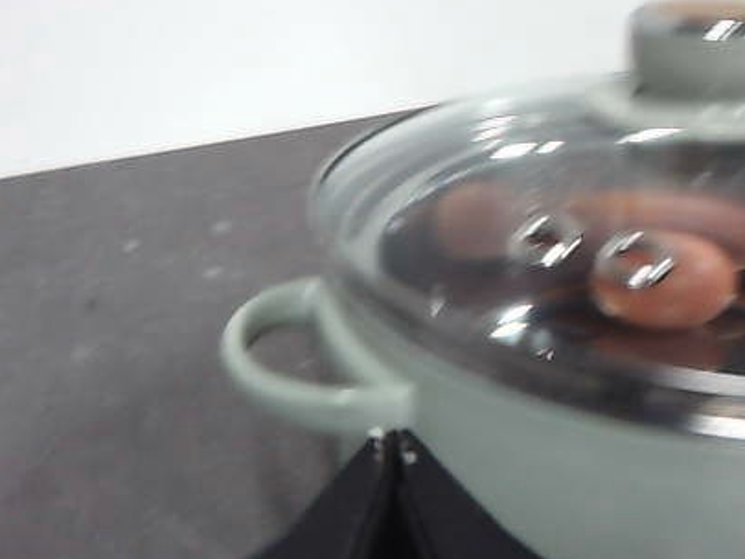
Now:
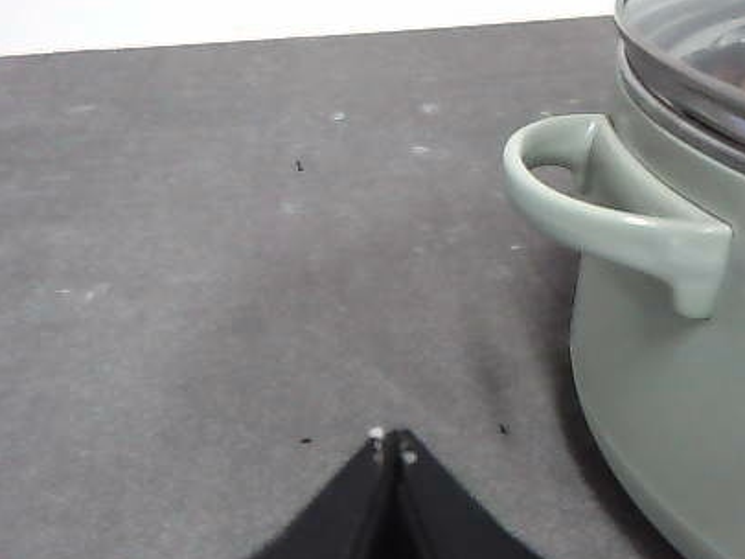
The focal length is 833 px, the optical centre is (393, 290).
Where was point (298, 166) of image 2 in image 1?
[91, 305]
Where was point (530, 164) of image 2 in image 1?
[253, 336]
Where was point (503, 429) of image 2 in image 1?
hidden
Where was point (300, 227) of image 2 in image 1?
[93, 372]
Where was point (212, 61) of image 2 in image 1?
[0, 199]
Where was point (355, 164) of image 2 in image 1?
[149, 296]
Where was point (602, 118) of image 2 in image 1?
[320, 280]
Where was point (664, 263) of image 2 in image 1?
[356, 427]
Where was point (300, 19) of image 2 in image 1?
[90, 146]
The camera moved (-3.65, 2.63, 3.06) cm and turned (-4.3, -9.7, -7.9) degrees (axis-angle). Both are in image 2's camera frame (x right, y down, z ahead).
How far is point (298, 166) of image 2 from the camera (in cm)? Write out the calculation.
Match in image 1: (91, 305)
Lens distortion: small
Corrected for the turn = (91, 305) rotated by (4.3, 9.7, 7.9) degrees = (247, 213)
Parallax in x = 247 - 298 = -51 px
Pixels from centre = 247 - 393 = -146 px
Depth = (focal length * move right - pixels from centre * move ahead) / parallax = (833 * (-3.65) - (-146) * 3.06) / (-51) = (-3040.45 - (-446.76)) / (-51) = -2593.69 / (-51) = 50.9 cm
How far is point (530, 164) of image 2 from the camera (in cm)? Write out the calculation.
Match in image 1: (253, 336)
Lens distortion: small
Corrected for the turn = (253, 336) rotated by (4.3, 9.7, 7.9) degrees = (394, 264)
Parallax in x = 394 - 530 = -136 px
Pixels from centre = 394 - 393 = 1 px
Depth = (focal length * move right - pixels from centre * move ahead) / parallax = (833 * (-3.65) - 1 * 3.06) / (-136) = (-3040.45 - 3.06) / (-136) = -3043.51 / (-136) = 22.4 cm
